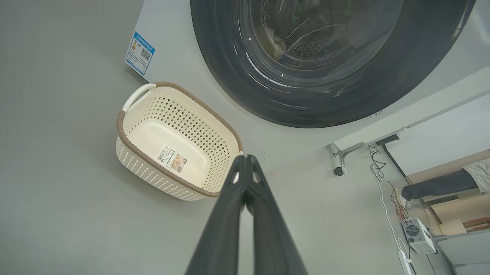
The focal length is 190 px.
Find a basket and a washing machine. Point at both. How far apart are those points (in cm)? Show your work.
Basket: at (179, 144), depth ≈ 55.2 cm
Washing machine: at (303, 68), depth ≈ 42.7 cm
Gap in the image plane ≈ 37.6 cm
Depth gap = 55.2 − 42.7 = 12.5 cm
Total distance = √(gap in the image plane² + depth gap²) = √(37.6² + 12.5²) = 39.6 cm
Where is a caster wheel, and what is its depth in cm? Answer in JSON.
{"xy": [337, 171], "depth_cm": 121.5}
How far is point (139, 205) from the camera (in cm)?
41.7
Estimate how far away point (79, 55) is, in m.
0.482
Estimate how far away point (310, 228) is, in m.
0.778
